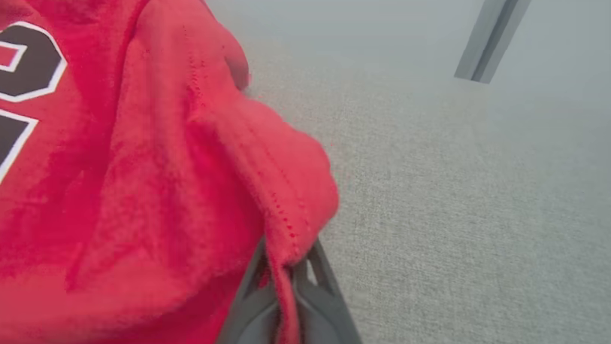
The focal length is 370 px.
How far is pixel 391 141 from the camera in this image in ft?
0.81

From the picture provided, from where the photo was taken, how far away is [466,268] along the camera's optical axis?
0.569ft

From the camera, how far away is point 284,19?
68.1 centimetres

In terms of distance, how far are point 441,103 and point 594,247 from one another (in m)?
0.15

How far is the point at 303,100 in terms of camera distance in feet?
0.89

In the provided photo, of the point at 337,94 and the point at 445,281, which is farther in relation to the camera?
the point at 337,94

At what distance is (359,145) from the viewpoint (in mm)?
235

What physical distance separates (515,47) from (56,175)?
0.71 metres

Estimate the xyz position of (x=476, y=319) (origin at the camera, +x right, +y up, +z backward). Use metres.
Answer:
(0.071, -0.061, -0.153)

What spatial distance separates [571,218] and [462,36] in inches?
20.33

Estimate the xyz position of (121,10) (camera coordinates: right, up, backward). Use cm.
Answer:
(-9.4, 8.2, -19.0)

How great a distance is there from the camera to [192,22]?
0.18 meters

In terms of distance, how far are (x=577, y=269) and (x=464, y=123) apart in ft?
0.43

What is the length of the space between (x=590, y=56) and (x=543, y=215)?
0.58 m

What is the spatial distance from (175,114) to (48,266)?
71 mm

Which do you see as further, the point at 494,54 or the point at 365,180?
the point at 494,54

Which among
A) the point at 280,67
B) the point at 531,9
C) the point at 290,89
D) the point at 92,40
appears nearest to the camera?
the point at 92,40

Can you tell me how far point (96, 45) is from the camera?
186 millimetres

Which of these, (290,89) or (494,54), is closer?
(290,89)

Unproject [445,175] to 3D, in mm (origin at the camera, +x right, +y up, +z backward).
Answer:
(82, -3, -227)

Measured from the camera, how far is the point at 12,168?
131 millimetres

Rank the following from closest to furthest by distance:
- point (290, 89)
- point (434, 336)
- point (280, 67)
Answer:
1. point (434, 336)
2. point (290, 89)
3. point (280, 67)

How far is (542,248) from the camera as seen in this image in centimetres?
19.5
